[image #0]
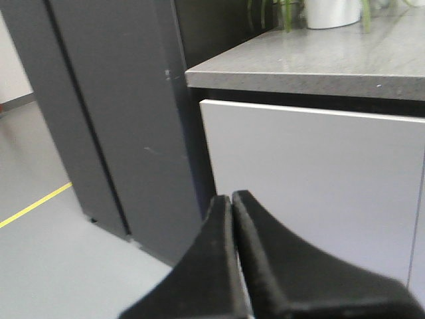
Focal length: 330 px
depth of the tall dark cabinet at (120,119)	105.6cm
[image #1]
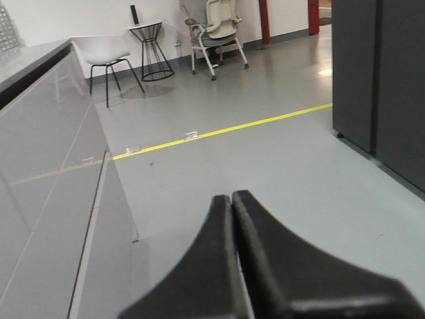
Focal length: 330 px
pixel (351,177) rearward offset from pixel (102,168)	53.6cm
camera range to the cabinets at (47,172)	66.6cm
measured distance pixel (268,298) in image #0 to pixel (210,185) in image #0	94.3cm
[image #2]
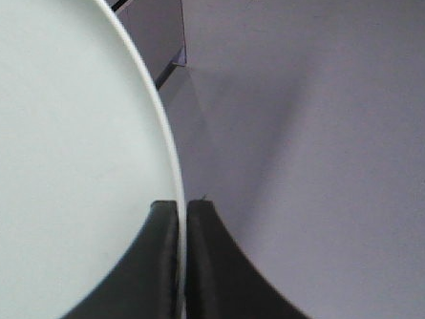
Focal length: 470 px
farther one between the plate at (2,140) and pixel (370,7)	pixel (370,7)
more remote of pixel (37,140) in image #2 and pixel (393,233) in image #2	pixel (393,233) in image #2
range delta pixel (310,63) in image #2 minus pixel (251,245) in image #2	62.9cm
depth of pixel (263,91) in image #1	306.2cm
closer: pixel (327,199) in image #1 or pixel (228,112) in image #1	pixel (327,199) in image #1
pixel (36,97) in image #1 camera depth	70.7cm
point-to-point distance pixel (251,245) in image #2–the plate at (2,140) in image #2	121.0cm
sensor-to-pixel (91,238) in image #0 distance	157.0cm
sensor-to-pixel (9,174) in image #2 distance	14.7cm
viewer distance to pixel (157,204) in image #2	11.2cm
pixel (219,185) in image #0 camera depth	86.2cm
